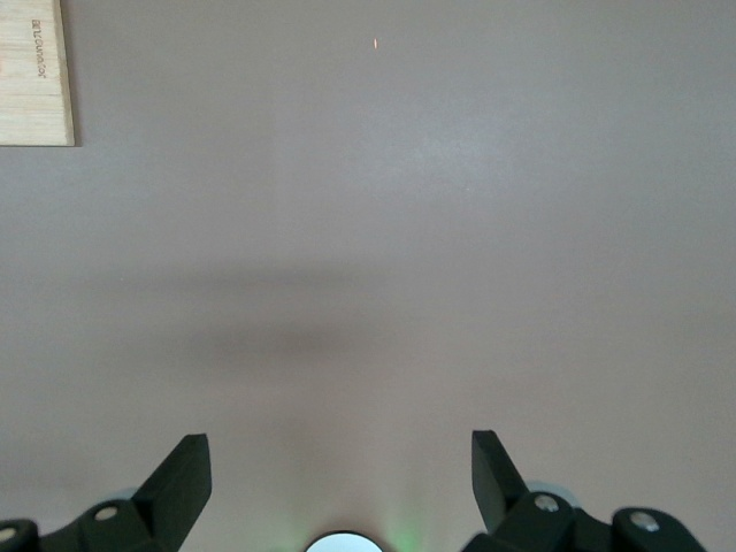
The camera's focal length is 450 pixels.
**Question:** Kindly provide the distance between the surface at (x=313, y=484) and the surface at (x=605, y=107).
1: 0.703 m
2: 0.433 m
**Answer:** 1: 0.703 m

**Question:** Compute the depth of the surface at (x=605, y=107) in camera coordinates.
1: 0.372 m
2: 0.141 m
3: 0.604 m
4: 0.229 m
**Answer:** 3: 0.604 m

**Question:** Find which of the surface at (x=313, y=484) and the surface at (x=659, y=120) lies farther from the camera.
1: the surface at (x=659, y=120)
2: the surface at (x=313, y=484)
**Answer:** 2: the surface at (x=313, y=484)

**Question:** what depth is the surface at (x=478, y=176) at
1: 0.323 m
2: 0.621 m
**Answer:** 2: 0.621 m

